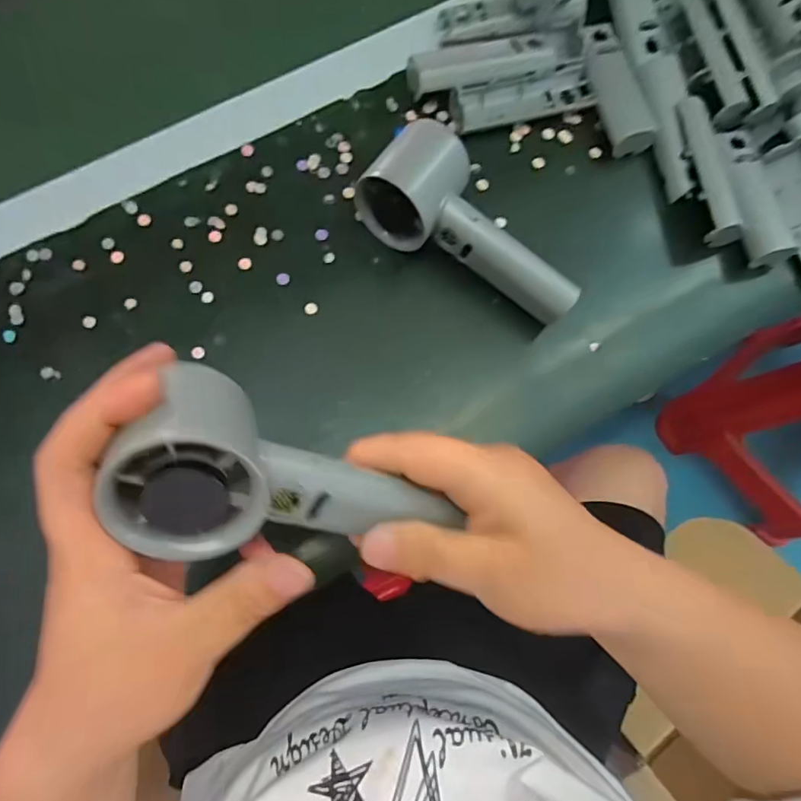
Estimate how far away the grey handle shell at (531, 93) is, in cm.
35.1
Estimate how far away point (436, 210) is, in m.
0.295
